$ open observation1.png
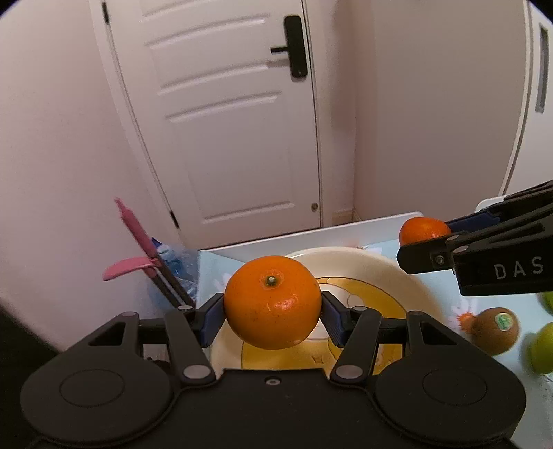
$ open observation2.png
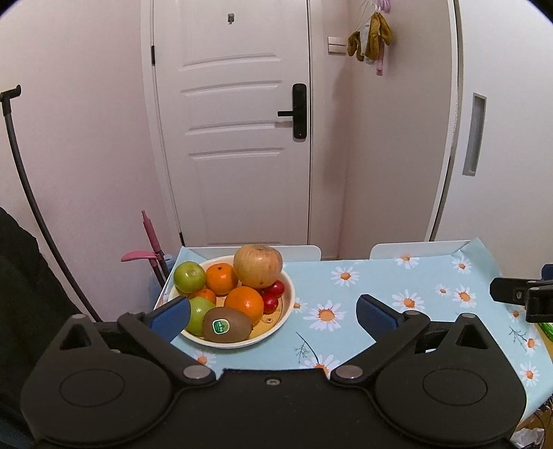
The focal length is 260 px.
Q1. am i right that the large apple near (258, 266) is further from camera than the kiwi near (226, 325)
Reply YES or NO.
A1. YES

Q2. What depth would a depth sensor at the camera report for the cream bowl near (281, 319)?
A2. ~34.4 cm

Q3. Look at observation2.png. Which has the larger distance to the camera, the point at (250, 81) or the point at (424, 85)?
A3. the point at (250, 81)

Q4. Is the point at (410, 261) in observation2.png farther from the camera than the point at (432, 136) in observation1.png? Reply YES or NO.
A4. NO

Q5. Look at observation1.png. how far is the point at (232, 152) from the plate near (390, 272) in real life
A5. ~99.0 cm

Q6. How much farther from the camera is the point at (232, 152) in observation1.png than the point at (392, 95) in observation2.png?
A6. 43.7 cm

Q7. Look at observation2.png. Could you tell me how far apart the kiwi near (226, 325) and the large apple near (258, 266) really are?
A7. ~9.6 cm

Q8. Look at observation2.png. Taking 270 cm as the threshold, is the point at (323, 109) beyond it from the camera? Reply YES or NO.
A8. NO

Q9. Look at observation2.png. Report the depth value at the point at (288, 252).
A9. ~49.5 cm

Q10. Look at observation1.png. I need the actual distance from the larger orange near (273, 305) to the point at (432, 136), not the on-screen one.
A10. ~69.2 cm

